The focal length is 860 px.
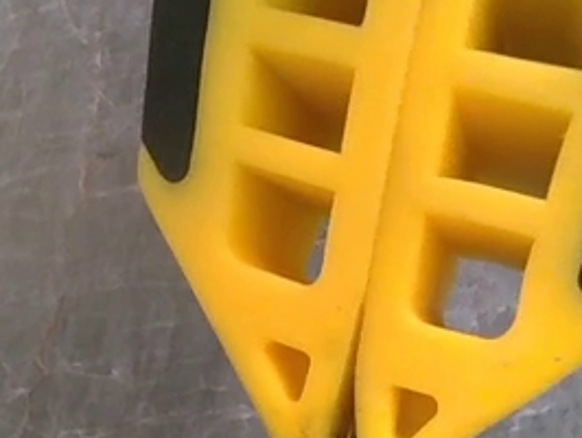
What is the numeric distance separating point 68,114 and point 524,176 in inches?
11.58

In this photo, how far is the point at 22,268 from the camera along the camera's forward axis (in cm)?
30.9

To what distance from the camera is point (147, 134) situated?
90 millimetres

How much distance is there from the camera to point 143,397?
0.892ft

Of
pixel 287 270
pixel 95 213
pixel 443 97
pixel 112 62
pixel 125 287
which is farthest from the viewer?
pixel 112 62

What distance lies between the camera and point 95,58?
1.236ft

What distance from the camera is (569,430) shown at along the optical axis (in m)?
0.25

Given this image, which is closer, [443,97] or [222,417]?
[443,97]

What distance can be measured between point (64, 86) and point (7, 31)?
5.1 cm

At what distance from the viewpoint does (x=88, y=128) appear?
0.35 metres

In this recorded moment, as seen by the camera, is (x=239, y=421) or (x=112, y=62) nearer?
(x=239, y=421)

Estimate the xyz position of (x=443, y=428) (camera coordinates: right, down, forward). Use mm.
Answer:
(15, 21, 84)

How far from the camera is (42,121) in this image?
0.36 meters

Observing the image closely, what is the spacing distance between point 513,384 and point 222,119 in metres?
0.04

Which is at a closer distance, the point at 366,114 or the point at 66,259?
the point at 366,114

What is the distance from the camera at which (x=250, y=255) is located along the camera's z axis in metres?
0.09

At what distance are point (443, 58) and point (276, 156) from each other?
0.02 metres

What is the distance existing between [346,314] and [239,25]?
1.16 inches

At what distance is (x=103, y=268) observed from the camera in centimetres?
30.5

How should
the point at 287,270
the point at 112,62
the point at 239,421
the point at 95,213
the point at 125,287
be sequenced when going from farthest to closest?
the point at 112,62, the point at 95,213, the point at 125,287, the point at 239,421, the point at 287,270

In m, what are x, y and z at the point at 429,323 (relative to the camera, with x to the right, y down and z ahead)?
(0.015, 0.011, 0.089)

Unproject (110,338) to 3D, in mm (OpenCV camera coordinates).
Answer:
(-60, 40, 287)
